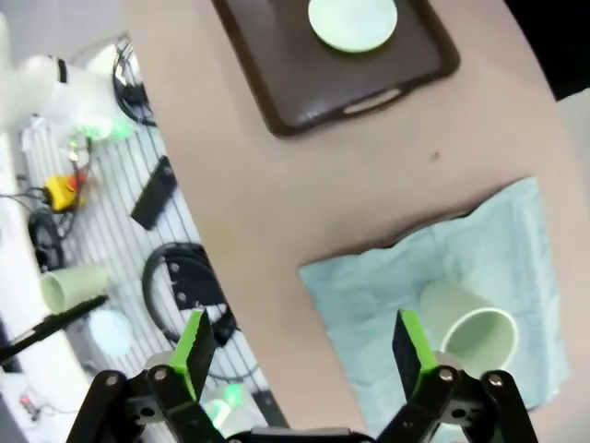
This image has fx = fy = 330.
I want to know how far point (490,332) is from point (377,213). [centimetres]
Close to 21.6 centimetres.
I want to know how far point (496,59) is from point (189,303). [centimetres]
Close to 70.2 centimetres.
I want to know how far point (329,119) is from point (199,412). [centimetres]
Close to 40.3 centimetres.
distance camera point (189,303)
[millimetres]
Roughly 644 millimetres from the viewpoint.
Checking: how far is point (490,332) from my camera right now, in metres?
Close to 0.329 metres.
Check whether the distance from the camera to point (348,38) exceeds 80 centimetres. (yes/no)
no
